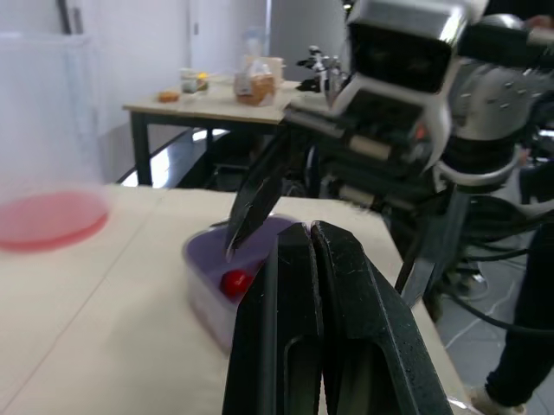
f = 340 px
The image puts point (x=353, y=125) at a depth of 15 cm.
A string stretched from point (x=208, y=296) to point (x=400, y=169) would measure 21 cm.
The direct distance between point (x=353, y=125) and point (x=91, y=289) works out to 37 cm.
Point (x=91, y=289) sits 39 cm from the camera.
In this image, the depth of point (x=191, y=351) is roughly 32 cm.
